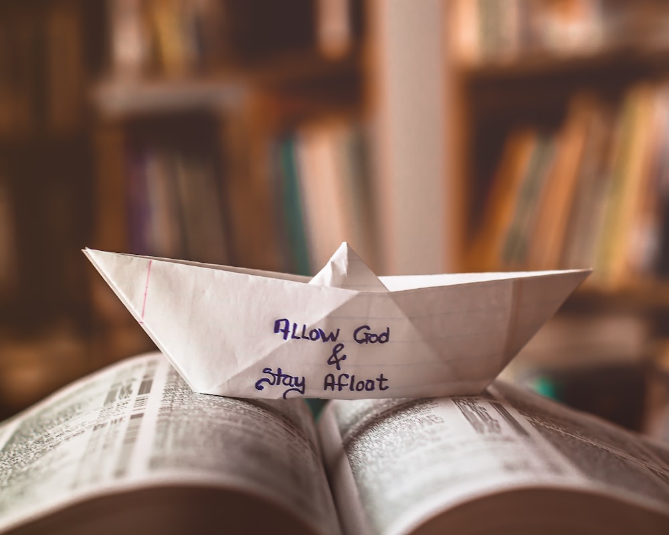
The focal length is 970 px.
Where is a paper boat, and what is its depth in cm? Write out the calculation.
Position in the image: (333, 324)
Endpoints: (136, 319), (538, 328)
Apparent span = √((538 − 136)² + (328 − 319)²) = 402 px
Physical span ≈ 13.3 cm
Depth = focal length × physical span / apparent span = 970 × 13.3 / 402 = 32.1 cm
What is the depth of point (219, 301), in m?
0.316
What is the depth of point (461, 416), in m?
0.316
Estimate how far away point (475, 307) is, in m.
0.325
